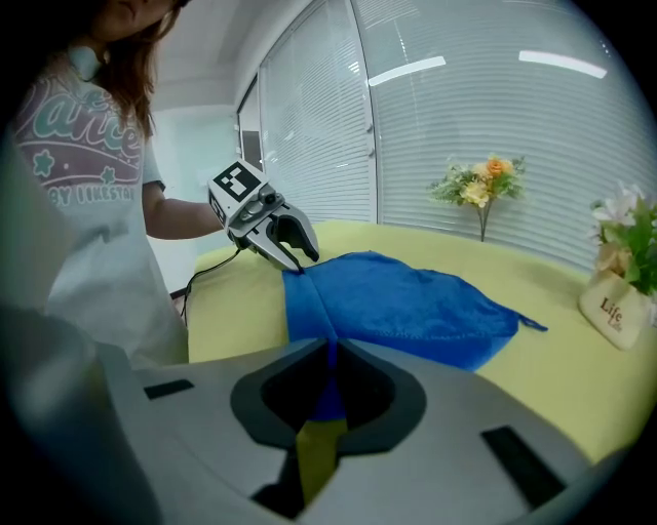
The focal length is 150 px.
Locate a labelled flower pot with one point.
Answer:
(616, 292)

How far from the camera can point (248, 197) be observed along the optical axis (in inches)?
7.73

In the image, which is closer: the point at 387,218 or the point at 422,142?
the point at 422,142

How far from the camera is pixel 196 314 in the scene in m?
0.164

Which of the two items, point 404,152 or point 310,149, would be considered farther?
point 310,149

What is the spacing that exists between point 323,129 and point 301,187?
0.371 metres

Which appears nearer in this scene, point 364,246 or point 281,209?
point 281,209

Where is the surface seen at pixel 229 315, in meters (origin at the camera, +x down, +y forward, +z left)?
(0.065, 0.164, 0.124)

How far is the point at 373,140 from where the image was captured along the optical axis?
1.586ft

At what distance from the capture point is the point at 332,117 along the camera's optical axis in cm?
57.1

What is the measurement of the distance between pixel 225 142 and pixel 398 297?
8.337ft

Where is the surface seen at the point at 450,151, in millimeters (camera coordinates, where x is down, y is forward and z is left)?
(-325, 331, -346)

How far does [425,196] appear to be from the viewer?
44.4 cm

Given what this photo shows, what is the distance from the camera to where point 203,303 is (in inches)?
7.34

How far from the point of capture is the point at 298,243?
275 millimetres

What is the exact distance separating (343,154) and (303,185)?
1.195 ft

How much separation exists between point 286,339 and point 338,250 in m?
0.238

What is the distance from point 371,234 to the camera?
452 millimetres
